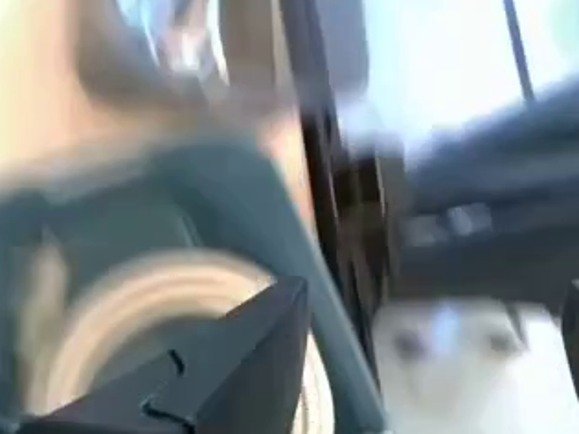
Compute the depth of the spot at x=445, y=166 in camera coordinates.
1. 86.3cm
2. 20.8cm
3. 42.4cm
1
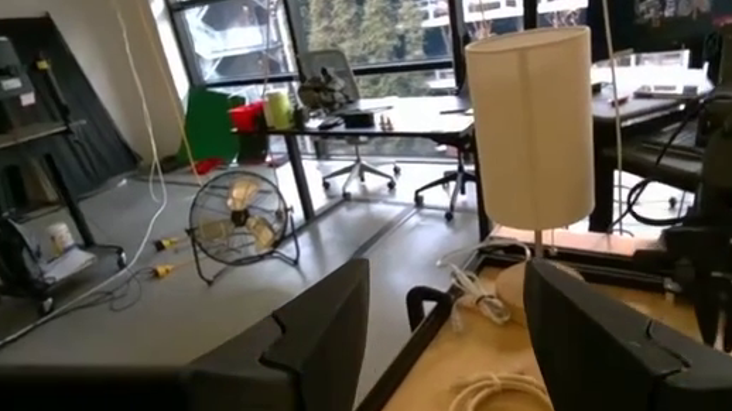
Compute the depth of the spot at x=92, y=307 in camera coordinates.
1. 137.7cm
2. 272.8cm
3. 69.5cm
2
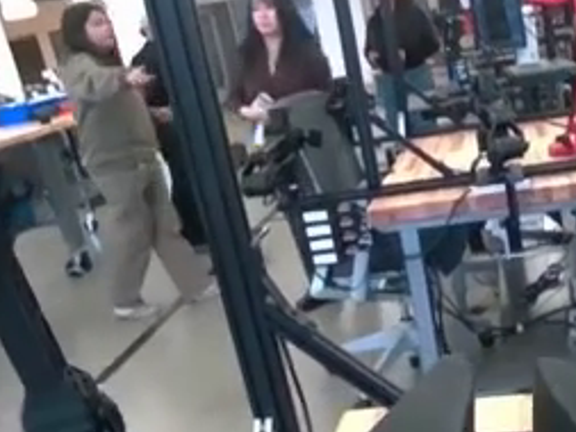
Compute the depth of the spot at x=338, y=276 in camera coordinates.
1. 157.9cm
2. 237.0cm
2
